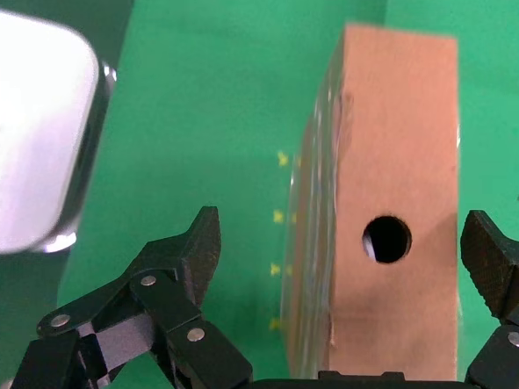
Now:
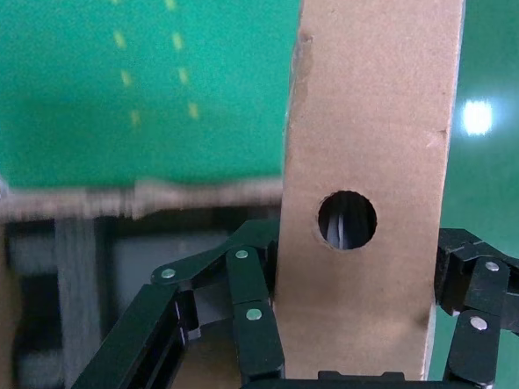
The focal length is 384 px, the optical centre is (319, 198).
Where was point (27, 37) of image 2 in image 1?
[165, 223]
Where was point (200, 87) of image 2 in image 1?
hidden
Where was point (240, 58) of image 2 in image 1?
hidden
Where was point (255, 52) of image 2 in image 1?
hidden
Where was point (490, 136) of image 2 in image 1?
out of view
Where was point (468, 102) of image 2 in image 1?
out of view
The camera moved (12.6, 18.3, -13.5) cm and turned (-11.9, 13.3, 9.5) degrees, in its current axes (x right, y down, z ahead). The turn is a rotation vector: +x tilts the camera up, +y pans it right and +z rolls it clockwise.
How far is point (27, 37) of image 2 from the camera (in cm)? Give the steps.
Match in image 1: (165, 223)
Lens distortion: small
Without the rotation = (165, 223) rotated by (11.9, -13.3, -9.5) degrees = (49, 178)
Parallax in y = 178 - 37 = 141 px
Pixels from centre = 178 - 198 = -20 px
Depth = (focal length * move down - pixels from centre * move ahead) / parallax = (384 * 18.3 - (-20) * (-13.5)) / 141 = (7027.2 - 270) / 141 = 6757.2 / 141 = 47.9 cm
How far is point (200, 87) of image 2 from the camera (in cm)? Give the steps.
Match in image 1: hidden, so can't triangulate
Depth ~ 53.7 cm
